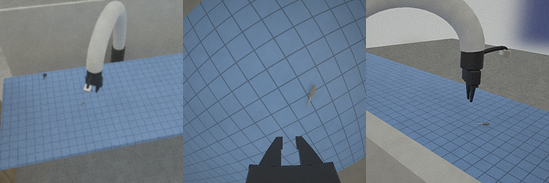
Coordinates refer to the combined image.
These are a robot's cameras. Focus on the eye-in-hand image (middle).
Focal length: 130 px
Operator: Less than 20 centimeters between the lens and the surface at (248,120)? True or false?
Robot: False.
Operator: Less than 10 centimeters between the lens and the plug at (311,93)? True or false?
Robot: False.
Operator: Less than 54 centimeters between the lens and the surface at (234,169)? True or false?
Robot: True.
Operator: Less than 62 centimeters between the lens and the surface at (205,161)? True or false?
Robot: True.
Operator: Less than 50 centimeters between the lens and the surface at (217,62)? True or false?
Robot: True.
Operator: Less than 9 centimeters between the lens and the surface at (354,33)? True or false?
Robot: False.
